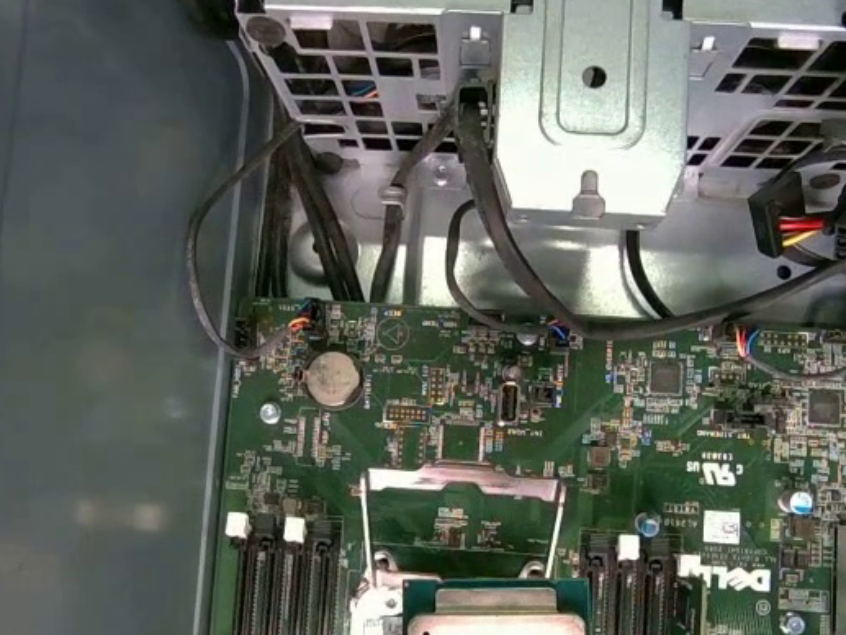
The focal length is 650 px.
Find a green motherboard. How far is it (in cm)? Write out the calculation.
Pixel: (661, 445)
Endpoints: (223, 514), (841, 545)
Size in the image = √((841 − 223)² + (545 − 514)²) = 619 px
Physical size ≈ 22.0 cm
Distance from the camera = focal length × physical size / size in the image = 650 × 22.0 / 619 = 23.1 cm
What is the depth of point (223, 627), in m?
0.237
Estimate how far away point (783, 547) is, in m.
0.233
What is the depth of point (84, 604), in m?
0.163
